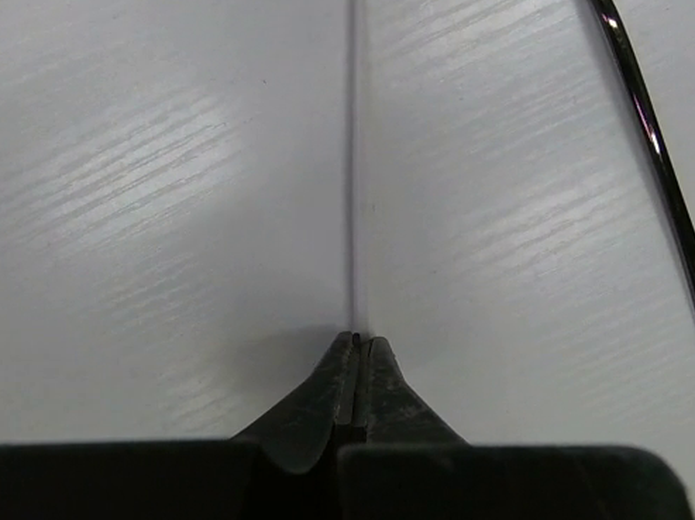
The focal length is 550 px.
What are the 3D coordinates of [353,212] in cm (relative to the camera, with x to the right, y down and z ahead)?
(0.2, -1.2, 14.3)

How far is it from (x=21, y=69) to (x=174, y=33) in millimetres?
34

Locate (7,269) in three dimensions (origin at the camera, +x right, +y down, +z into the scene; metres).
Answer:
(-0.082, 0.003, 0.138)

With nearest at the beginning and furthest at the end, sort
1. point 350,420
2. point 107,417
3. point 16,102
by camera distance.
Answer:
point 350,420, point 16,102, point 107,417

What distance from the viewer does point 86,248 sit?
0.138 meters

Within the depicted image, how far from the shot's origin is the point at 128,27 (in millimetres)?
126

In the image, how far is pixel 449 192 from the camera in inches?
5.67

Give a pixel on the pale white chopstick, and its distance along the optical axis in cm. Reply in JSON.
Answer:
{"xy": [355, 162], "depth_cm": 13.7}

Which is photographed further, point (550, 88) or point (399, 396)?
point (550, 88)

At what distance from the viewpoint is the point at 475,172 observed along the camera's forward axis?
14.3 centimetres

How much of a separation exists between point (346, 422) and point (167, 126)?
0.084 m

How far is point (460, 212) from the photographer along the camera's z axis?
0.478 feet

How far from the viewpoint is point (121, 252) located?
0.139 m

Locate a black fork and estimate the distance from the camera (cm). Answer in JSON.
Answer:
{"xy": [657, 148], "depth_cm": 14.5}

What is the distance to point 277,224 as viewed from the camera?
0.141 meters

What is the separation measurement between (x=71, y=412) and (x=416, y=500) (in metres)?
0.144

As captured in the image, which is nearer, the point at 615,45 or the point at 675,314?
the point at 615,45

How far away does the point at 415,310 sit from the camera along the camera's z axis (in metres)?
0.152

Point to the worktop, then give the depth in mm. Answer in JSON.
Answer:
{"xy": [100, 219], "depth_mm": 136}

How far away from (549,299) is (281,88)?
93mm
